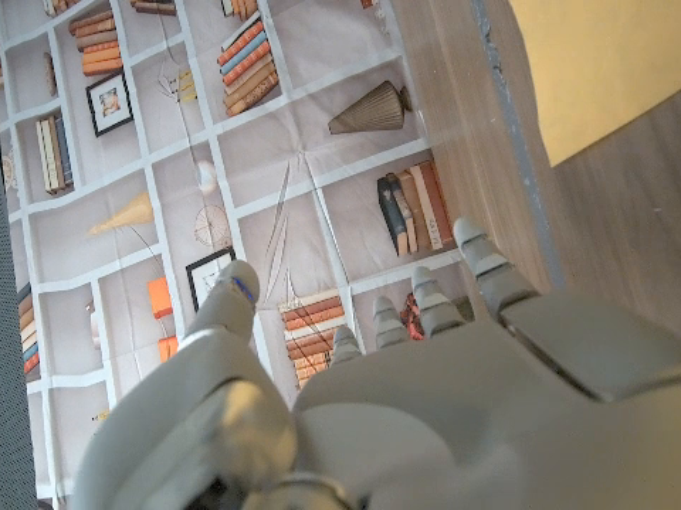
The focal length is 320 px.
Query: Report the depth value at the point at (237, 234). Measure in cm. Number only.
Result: 53.7
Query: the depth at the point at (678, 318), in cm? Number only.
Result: 14.2
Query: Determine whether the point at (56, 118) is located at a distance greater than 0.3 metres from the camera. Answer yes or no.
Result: Yes
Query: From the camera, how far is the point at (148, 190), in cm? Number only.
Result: 57.7
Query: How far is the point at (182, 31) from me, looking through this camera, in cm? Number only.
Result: 60.1
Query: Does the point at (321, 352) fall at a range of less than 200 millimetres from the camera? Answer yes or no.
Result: No
